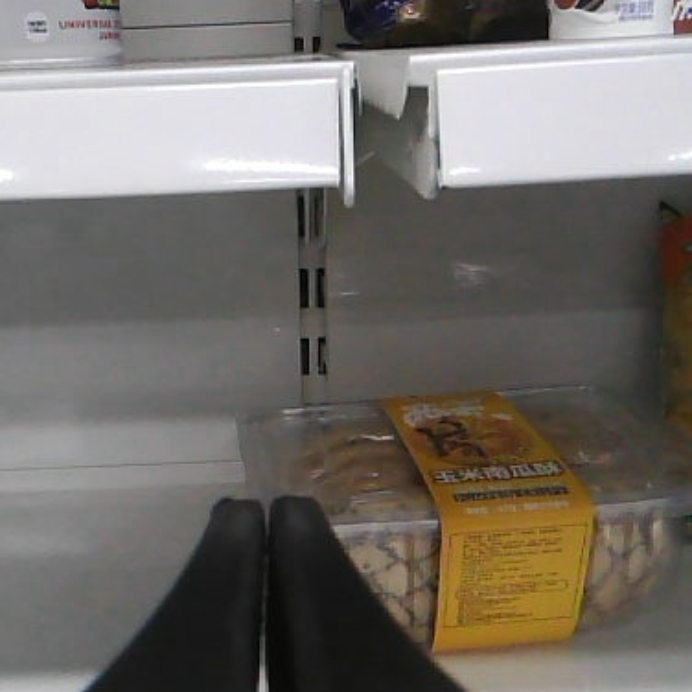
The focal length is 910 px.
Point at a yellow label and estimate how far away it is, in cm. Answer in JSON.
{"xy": [516, 512], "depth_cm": 42.6}
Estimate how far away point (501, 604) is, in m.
0.448
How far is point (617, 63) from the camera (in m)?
0.215
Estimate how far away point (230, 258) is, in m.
0.611
